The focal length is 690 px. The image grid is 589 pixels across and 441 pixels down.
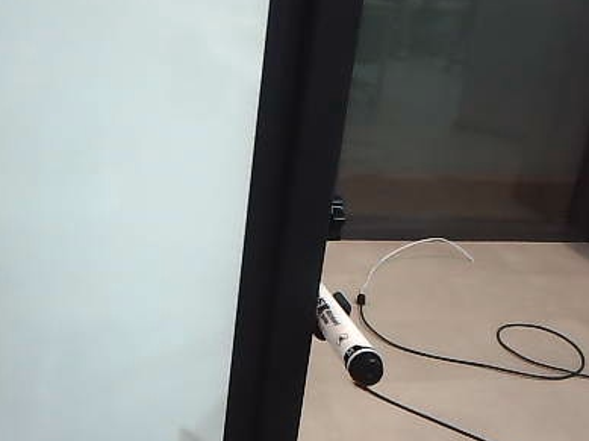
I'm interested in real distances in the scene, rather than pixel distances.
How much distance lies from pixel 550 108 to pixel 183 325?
269.2cm

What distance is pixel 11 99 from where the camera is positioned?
0.885 feet

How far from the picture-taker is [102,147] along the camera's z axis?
0.942 feet

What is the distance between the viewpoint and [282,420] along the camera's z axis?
0.35 m

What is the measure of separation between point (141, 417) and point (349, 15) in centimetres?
21.5

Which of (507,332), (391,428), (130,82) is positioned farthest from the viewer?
(507,332)

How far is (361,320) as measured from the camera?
215.9 centimetres

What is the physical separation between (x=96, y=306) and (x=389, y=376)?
64.90 inches

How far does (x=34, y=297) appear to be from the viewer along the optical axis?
303mm

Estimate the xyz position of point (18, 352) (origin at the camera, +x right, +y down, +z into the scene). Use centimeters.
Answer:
(-12.7, 6.1, 31.1)

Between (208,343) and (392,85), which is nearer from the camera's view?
(208,343)

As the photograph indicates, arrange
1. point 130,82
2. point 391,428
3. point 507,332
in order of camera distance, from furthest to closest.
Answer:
point 507,332 > point 391,428 > point 130,82

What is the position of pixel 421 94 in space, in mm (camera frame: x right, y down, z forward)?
(467, -465, 2582)

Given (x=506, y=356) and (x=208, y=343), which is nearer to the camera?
(x=208, y=343)

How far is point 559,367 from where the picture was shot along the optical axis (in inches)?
81.16

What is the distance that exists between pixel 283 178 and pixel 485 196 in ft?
8.71

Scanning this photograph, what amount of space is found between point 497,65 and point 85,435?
2.54 m

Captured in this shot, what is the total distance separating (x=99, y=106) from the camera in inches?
11.05

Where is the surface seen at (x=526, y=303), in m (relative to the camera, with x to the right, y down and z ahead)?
(0.787, 0.284, 2.435)

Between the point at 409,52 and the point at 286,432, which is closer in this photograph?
the point at 286,432

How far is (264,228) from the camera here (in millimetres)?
316

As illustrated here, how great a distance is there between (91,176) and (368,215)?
8.064 ft

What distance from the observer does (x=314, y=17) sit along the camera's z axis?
0.911 feet
